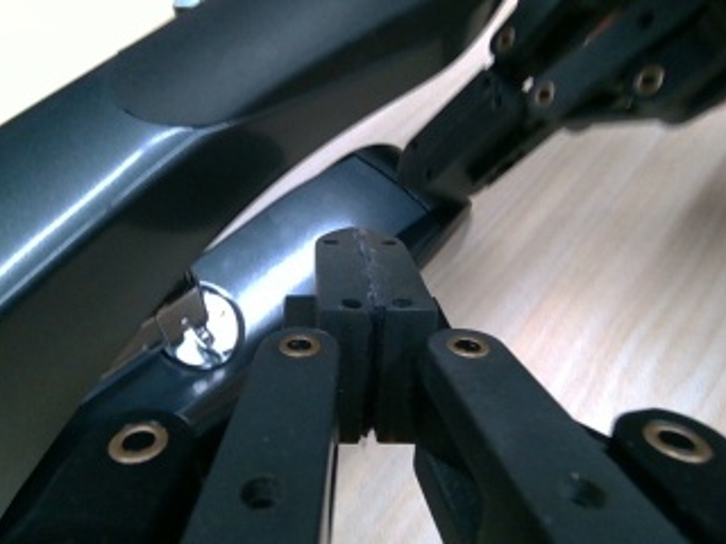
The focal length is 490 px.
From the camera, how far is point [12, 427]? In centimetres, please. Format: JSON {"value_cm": 7.9}
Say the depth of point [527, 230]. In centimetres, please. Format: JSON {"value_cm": 19.1}
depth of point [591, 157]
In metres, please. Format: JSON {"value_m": 0.216}
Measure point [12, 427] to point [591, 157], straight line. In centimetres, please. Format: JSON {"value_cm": 22.1}
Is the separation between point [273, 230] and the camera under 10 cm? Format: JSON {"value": false}
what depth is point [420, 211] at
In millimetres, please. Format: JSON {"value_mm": 171}
